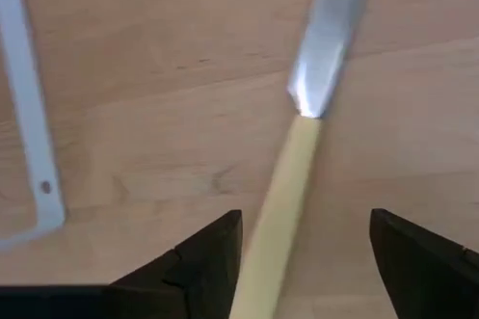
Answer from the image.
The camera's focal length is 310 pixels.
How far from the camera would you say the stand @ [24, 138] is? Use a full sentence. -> From where the picture was taken, the stand @ [24, 138] is about 6.3 in away.
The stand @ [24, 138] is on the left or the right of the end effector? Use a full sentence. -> Horizontally, the stand @ [24, 138] is offset from the gripper to the left.
